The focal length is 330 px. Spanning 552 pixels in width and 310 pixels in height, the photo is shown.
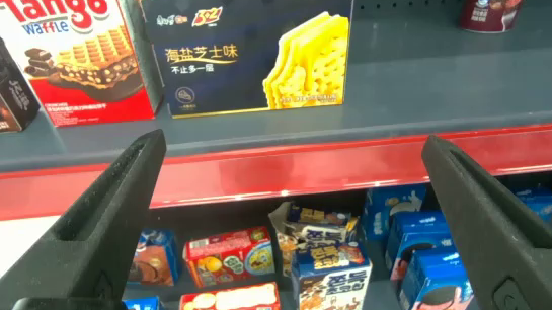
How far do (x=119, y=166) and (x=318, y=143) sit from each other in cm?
18.8

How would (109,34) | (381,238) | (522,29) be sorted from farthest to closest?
(381,238) → (522,29) → (109,34)

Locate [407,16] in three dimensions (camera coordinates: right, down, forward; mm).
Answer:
(192, -201, 490)

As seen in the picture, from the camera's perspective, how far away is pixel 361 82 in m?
0.338

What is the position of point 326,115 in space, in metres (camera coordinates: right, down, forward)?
(0.045, -0.034, 0.291)

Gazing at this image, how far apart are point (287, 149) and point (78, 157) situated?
169mm

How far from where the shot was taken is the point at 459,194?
0.100m

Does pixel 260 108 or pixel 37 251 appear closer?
pixel 37 251

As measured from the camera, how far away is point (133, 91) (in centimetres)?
28.1

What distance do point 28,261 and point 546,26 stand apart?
0.592m

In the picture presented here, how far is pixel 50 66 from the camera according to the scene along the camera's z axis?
0.861 ft

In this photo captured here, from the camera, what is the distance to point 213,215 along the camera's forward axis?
1.915ft

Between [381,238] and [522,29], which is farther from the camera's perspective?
[381,238]

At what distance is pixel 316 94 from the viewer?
29.3 cm

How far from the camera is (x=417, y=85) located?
329 millimetres

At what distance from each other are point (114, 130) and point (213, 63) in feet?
0.352

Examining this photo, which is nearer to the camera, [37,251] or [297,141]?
[37,251]

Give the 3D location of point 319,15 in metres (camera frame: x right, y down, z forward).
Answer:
(0.033, -0.104, 0.251)

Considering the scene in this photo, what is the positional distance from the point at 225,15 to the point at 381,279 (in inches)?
19.43

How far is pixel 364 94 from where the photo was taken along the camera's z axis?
319 mm

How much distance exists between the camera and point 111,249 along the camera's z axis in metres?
0.082

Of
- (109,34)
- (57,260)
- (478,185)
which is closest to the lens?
(57,260)

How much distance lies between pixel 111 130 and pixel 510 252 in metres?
0.294
